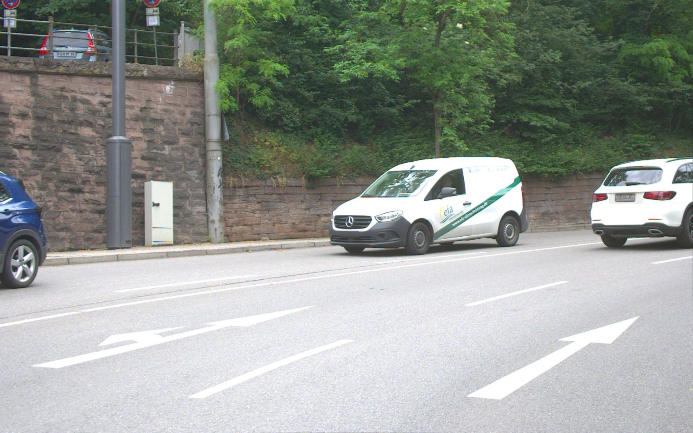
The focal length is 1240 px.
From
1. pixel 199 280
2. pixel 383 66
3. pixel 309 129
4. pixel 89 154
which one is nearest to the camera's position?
pixel 199 280

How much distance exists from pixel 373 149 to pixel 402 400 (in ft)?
79.1

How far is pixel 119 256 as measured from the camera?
2132 centimetres

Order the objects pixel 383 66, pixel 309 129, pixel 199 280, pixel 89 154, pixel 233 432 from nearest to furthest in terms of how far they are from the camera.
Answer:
pixel 233 432 < pixel 199 280 < pixel 89 154 < pixel 383 66 < pixel 309 129

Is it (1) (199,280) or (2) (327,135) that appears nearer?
(1) (199,280)

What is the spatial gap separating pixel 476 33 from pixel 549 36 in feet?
9.18

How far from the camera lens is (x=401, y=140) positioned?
33.8m

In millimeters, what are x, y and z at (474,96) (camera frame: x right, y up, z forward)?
(3553, 3129, 33808)

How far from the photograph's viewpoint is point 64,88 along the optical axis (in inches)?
1022

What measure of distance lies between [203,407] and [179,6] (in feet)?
108

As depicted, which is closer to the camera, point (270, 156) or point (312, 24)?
point (270, 156)

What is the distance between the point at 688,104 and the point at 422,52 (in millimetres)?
12945

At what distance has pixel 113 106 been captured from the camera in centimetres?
2685

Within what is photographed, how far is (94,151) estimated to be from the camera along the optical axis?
26206 millimetres

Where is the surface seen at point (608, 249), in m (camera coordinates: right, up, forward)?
(4.95, -0.69, 23.19)

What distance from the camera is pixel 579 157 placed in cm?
3603

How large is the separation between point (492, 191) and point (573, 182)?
12810 mm

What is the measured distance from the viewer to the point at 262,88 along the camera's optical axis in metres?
29.2

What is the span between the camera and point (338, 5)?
3263 cm

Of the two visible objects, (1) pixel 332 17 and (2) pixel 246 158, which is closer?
(2) pixel 246 158

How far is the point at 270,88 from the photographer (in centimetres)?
2927

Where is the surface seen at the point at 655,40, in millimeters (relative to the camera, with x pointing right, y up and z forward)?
(9740, 5351, 38738)

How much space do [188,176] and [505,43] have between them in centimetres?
874
